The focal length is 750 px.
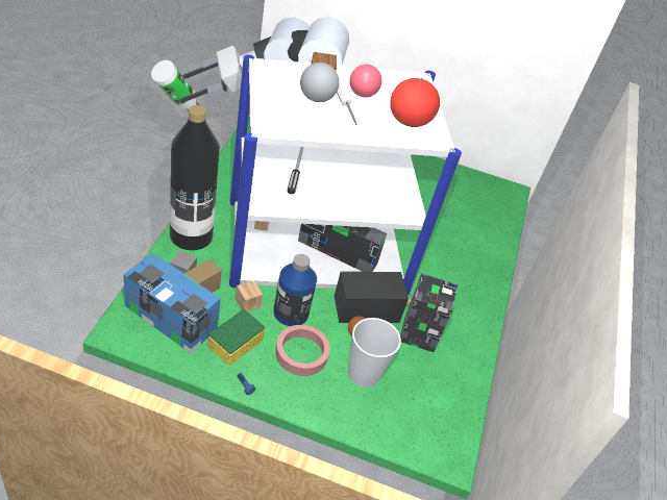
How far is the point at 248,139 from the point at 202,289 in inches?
11.40

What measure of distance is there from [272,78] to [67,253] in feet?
4.714

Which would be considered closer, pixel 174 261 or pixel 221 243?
pixel 174 261

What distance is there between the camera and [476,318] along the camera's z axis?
1499 mm

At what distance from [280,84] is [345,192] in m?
0.235

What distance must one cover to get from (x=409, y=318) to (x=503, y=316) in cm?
24.8

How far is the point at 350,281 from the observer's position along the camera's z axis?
1408mm

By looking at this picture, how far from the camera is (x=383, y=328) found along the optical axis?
4.327 ft

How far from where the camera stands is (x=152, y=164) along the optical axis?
9.414ft

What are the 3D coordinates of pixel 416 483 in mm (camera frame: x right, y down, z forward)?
(232, 658, 2123)

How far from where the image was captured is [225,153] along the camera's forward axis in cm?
172.2

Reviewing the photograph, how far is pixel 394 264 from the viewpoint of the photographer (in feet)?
5.080

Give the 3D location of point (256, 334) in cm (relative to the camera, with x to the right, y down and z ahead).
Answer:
(-13.7, 15.1, 133.2)

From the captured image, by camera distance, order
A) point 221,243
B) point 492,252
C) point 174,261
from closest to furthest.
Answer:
point 174,261, point 221,243, point 492,252

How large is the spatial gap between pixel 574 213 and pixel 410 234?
14.87 inches

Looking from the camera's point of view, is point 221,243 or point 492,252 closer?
point 221,243

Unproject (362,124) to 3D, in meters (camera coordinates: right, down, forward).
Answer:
(0.048, -0.212, 1.274)

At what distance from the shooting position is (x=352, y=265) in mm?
1517

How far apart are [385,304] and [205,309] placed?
34.0 centimetres

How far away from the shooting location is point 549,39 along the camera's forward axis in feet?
5.161

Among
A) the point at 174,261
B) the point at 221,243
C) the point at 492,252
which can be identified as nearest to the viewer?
the point at 174,261

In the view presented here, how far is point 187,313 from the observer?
50.06 inches
